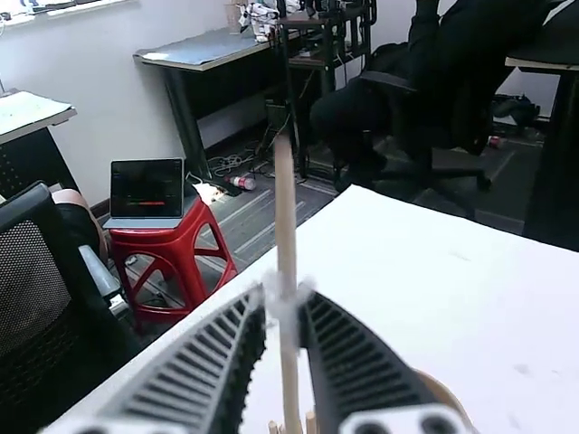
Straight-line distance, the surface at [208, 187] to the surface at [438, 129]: 1.33 m.
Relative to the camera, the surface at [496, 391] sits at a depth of 0.40 m.
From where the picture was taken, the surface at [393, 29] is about 2.30 m away.
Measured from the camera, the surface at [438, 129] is 1.66 m away.
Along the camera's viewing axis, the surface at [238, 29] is 2.18 m out.
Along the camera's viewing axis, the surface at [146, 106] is 2.21 m out.
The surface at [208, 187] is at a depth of 2.40 m.
